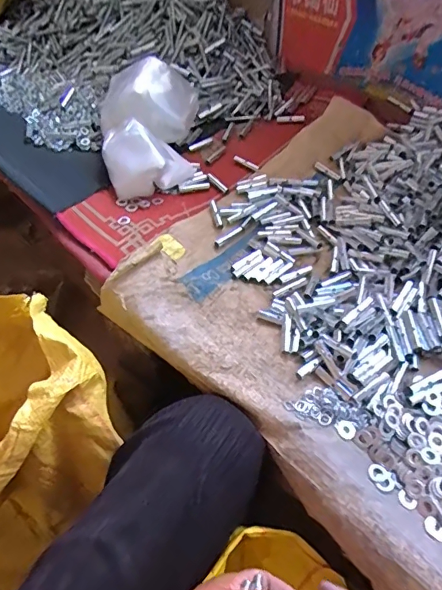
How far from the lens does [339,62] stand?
73.7cm

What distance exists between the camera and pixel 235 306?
50.6 centimetres

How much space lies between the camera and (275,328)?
1.634 feet

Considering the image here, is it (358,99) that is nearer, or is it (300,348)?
(300,348)

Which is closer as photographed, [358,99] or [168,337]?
[168,337]

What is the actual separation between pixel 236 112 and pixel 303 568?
2.060ft

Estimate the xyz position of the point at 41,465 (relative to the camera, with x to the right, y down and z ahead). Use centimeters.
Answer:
(-17.7, 16.8, 44.8)

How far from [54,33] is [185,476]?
804 millimetres

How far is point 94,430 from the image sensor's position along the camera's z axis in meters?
0.447

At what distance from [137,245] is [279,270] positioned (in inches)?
6.86

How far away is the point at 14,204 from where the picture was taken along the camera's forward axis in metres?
1.176

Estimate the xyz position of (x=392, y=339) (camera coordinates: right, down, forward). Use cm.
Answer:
(17.6, 4.6, 46.8)

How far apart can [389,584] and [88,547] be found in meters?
0.245

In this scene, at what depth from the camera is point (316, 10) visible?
0.714 m

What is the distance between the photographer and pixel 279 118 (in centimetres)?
71.0

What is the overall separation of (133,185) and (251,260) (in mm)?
188

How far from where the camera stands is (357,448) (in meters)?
0.418

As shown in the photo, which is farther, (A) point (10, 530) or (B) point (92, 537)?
(A) point (10, 530)

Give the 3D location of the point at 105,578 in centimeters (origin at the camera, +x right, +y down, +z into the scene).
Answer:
(-8.9, 21.9, 35.2)

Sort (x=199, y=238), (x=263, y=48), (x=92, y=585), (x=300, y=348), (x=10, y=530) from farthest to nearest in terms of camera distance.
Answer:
(x=263, y=48), (x=10, y=530), (x=199, y=238), (x=300, y=348), (x=92, y=585)

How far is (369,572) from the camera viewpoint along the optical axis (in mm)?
378

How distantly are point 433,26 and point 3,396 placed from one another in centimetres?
73.6

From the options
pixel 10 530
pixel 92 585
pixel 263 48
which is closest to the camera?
pixel 92 585
